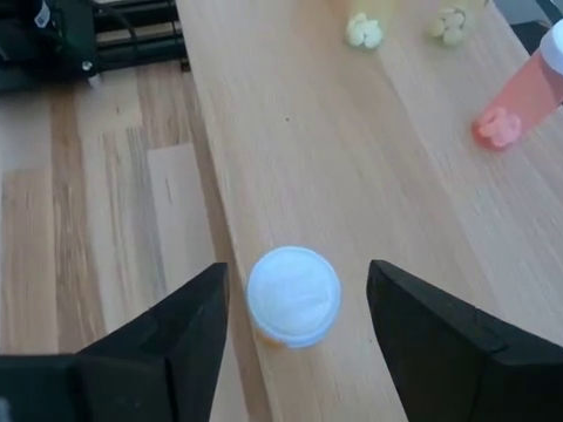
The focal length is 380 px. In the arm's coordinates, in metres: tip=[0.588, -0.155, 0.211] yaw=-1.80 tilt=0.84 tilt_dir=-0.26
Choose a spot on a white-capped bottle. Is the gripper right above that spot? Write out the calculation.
White-capped bottle: at (293, 297)
Going straight down, the gripper lands at: (300, 277)
Offset right in the picture ≈ -0.002 m
Offset up in the picture ≈ -0.006 m
Picture right, in the arm's axes = (cos(yaw), sin(yaw)) = (cos(-1.80), sin(-1.80)) = (-0.227, -0.974)
Picture up, in the arm's axes = (-sin(yaw), cos(yaw)) = (0.974, -0.227)
Move = offset right × picture right + offset up × picture up = -0.002 × (-0.227, -0.974) + (-0.006) × (0.974, -0.227) = (-0.005, 0.003) m
New position = tip + move = (0.588, -0.155) + (-0.005, 0.003) = (0.583, -0.152) m
Distance to move = √((-0.005)² + 0.003²) = 0.006 m
Lined up (within 0.02 m)? 0.006 < 0.02, so yes
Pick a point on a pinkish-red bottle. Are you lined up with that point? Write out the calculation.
Pinkish-red bottle: at (541, 81)
Going straight down, the gripper lands at: (300, 277)
Offset right in the picture ≈ 0.105 m
Offset up in the picture ≈ 0.086 m
Picture right, in the arm's axes = (cos(yaw), sin(yaw)) = (cos(-1.80), sin(-1.80)) = (-0.227, -0.974)
Picture up, in the arm's axes = (-sin(yaw), cos(yaw)) = (0.974, -0.227)
Move = offset right × picture right + offset up × picture up = 0.105 × (-0.227, -0.974) + 0.086 × (0.974, -0.227) = (0.060, -0.122) m
New position = tip + move = (0.588, -0.155) + (0.060, -0.122) = (0.648, -0.277) m
Distance to move = √(0.060² + (-0.122)²) = 0.136 m
Lined up (within 0.02 m)? 0.136 ≥ 0.02, so no
